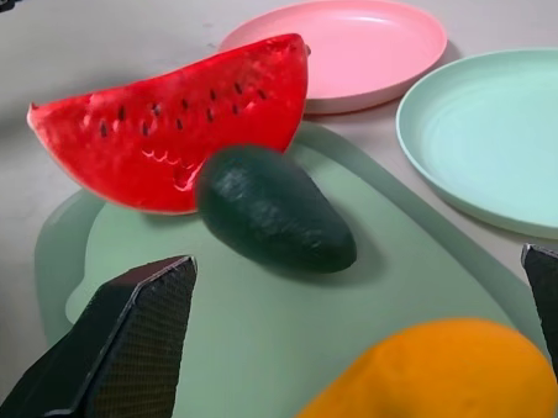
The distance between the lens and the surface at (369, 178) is 0.303 m.
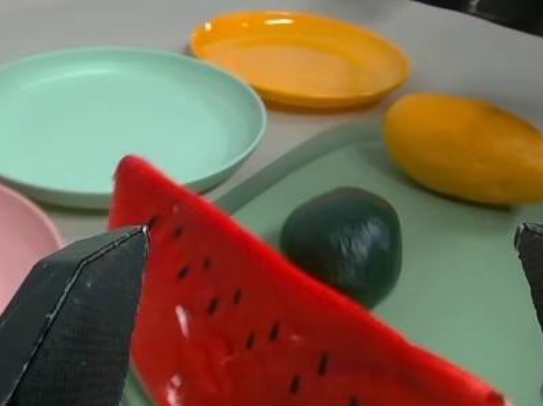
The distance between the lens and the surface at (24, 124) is 0.356 m.
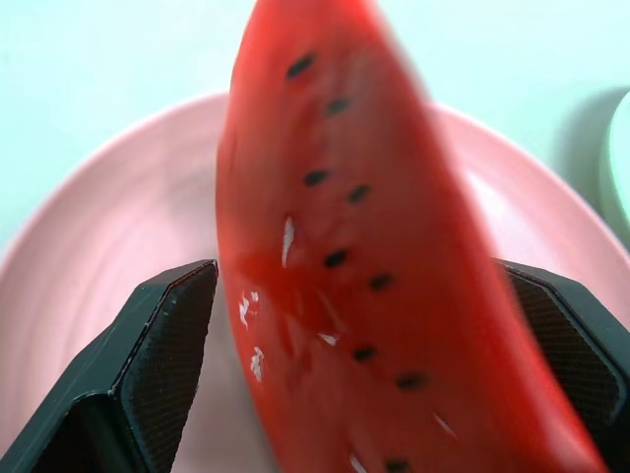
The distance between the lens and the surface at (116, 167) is 0.128 m.
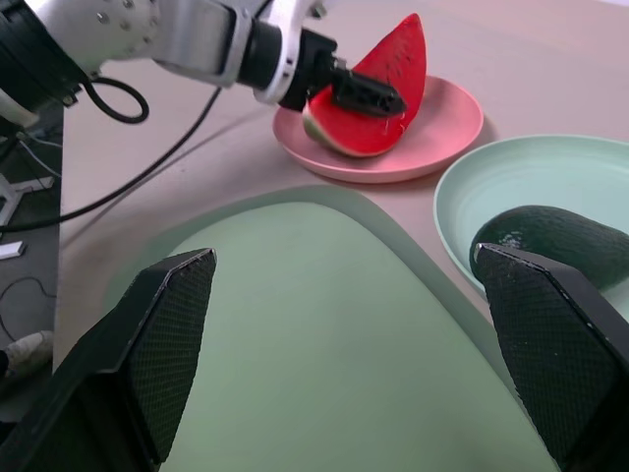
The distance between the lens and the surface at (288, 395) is 0.202 m.
